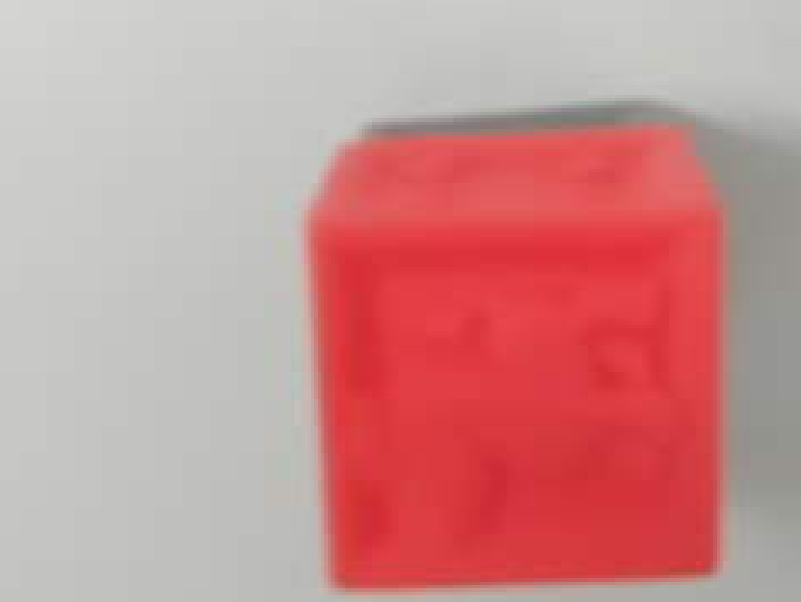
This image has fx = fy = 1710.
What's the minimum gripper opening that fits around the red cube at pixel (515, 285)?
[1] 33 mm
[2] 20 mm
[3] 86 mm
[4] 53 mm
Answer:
[4] 53 mm
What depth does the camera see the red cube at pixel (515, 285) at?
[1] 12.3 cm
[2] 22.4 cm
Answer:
[2] 22.4 cm
